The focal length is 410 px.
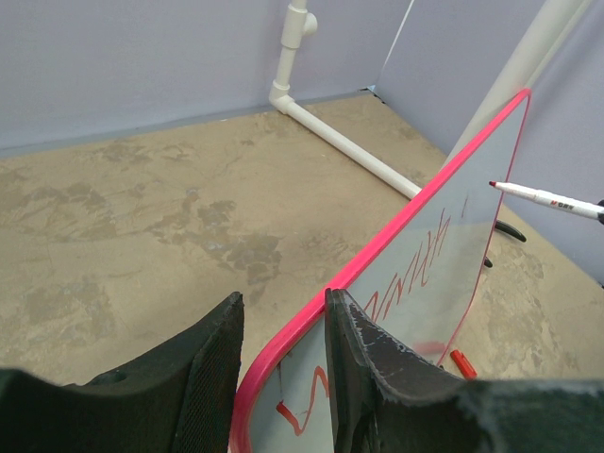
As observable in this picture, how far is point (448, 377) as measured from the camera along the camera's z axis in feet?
0.253

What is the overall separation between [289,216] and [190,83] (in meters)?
0.287

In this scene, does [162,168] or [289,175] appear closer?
[162,168]

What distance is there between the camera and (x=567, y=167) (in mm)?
741

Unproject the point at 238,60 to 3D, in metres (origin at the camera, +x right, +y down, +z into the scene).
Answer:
(-0.110, -0.286, 0.705)

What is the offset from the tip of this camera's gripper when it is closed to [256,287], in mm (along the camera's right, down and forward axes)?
(-51, 49, 347)

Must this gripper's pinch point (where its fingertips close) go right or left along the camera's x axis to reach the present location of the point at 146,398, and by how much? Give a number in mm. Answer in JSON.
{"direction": "left", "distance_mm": 18}

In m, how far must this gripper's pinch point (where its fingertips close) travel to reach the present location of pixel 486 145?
0.224

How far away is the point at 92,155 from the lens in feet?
1.871

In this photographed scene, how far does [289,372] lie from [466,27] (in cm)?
86.9

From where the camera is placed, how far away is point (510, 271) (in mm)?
660

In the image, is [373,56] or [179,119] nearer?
[179,119]

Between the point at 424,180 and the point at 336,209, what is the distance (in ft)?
0.761

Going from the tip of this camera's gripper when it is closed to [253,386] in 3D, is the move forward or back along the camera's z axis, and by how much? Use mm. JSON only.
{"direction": "back", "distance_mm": 19}

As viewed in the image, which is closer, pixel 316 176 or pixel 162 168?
pixel 162 168

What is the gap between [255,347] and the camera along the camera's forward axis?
44.4 cm

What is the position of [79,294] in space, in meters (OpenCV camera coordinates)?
(-0.233, 0.072, 0.428)

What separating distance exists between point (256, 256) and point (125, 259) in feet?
0.513

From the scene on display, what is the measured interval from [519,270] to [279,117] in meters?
0.505

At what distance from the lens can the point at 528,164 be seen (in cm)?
79.4

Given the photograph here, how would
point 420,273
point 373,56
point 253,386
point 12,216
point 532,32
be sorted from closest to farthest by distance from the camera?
point 253,386
point 420,273
point 12,216
point 532,32
point 373,56

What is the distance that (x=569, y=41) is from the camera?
2.245 feet

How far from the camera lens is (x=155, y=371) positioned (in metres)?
0.078

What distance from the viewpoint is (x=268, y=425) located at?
14.6 cm

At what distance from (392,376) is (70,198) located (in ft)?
1.747

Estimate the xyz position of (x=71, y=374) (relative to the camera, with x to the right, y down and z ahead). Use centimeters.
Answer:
(-21.2, 13.6, 37.4)

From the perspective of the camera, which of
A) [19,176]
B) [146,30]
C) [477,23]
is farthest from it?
[477,23]
